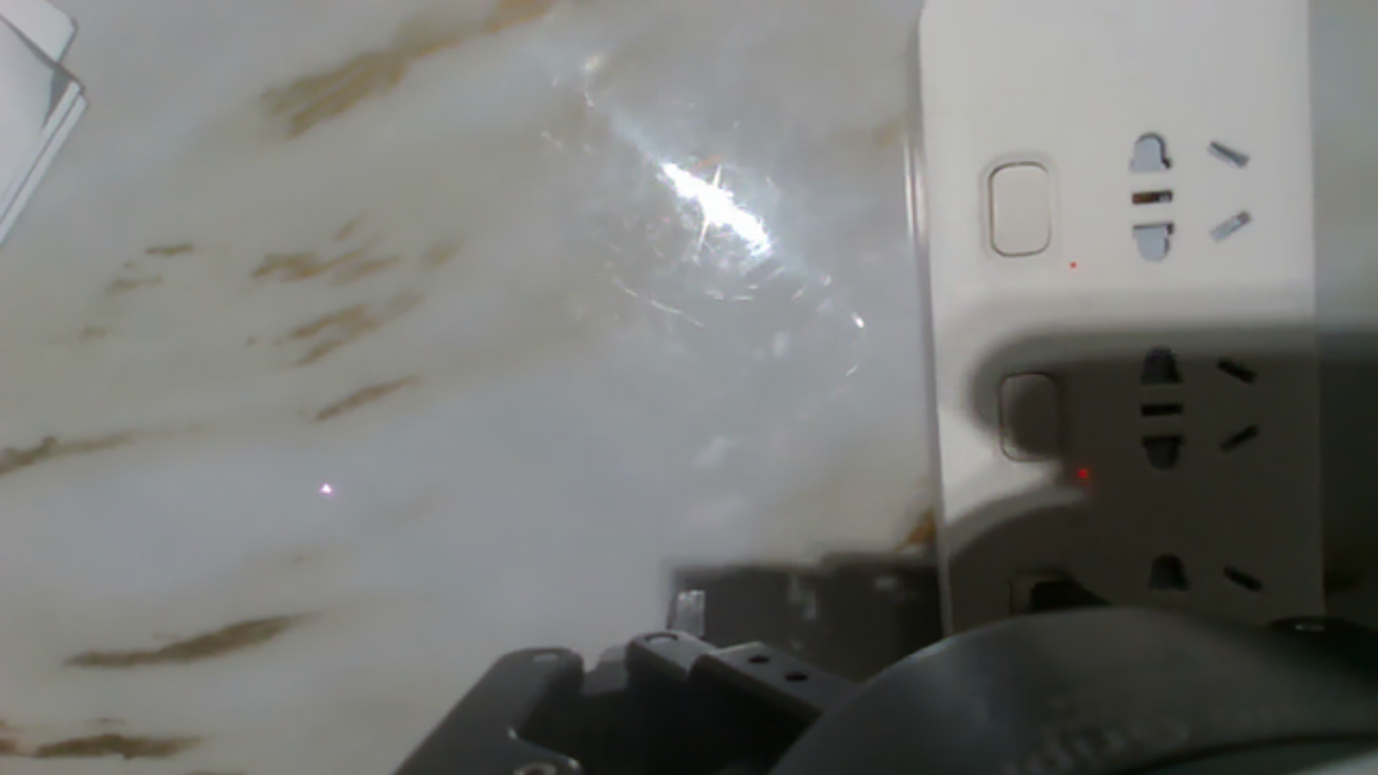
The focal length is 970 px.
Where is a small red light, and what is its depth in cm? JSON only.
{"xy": [1086, 474], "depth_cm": 20.6}
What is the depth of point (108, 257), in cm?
25.8
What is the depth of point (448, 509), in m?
0.253
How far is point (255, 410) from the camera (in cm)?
25.7
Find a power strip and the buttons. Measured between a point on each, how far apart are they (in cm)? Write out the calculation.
Power strip: at (1273, 216), depth ≈ 19.7 cm
Buttons: at (1019, 209), depth ≈ 20.3 cm
Difference in the image plane ≈ 4.9 cm
Depth difference = 20.3 - 19.7 = 0.6 cm
Straight-line distance = sqrt(difference in the image plane^2 + depth difference^2) = sqrt(4.9^2 + 0.6^2) = 4.9 cm
